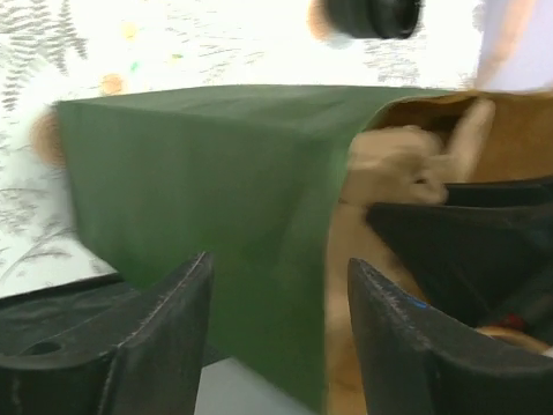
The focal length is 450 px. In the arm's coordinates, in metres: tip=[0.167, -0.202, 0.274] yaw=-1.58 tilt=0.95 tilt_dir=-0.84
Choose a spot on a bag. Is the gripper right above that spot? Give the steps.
Bag: pixel (229, 171)
Where the gripper would land: (26, 164)
Gap right in the image ≈ 0.018 m
Gap up in the image ≈ 0.021 m
Image right, in the arm's axes = (cos(yaw), sin(yaw)) = (cos(-1.58), sin(-1.58)) = (-0.009, -1.000)
Image up, in the arm's axes = (-sin(yaw), cos(yaw)) = (1.000, -0.009)
Move = gap right * image right + gap up * image up = 0.018 * (-0.009, -1.000) + 0.021 * (1.000, -0.009) = (0.021, -0.018) m
New position = tip + move = (0.167, -0.202) + (0.021, -0.018) = (0.188, -0.220) m
Distance to move = sqrt(0.021^2 + (-0.018)^2) = 0.028 m
Lined up (within 0.02 m)? 0.028 >= 0.02, so no
